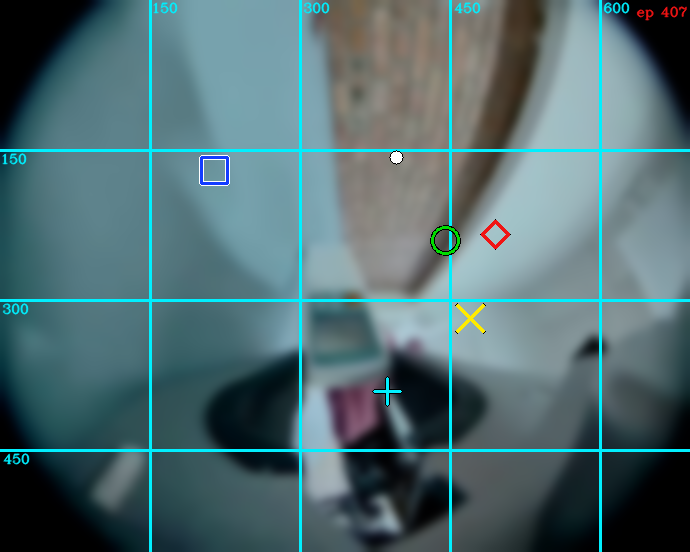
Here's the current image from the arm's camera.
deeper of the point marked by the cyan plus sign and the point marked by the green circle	The point marked by the green circle.
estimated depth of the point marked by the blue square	6 cm.
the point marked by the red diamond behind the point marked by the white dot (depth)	15 cm.
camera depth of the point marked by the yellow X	143 cm.
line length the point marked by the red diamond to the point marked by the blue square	105 cm.
